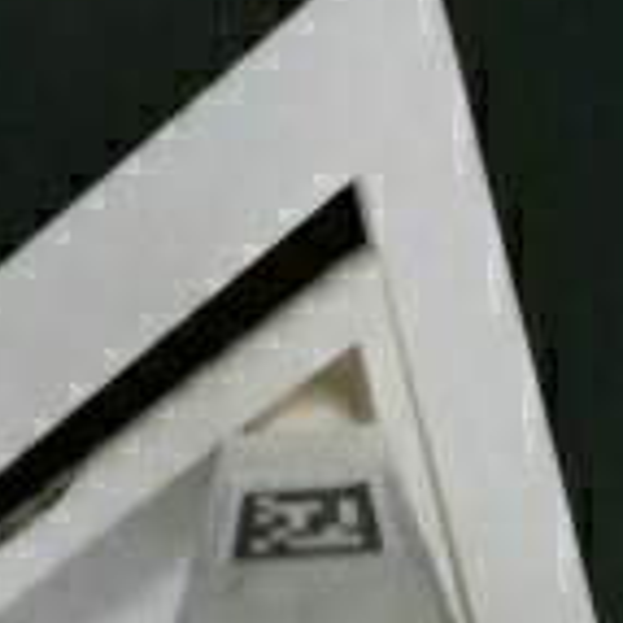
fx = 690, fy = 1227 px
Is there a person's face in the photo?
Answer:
No, there isn't
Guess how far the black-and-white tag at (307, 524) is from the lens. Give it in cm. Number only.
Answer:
9.8
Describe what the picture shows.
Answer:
A pale gripper part with a square-patterned marker points into the corner of a white angled frame, against a very dark background.
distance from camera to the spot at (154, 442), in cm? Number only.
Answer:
13.1
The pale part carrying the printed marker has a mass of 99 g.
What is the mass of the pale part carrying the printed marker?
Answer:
99 g
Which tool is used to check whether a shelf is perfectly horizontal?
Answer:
A spirit level
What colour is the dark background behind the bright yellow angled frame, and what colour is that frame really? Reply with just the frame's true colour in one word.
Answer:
White
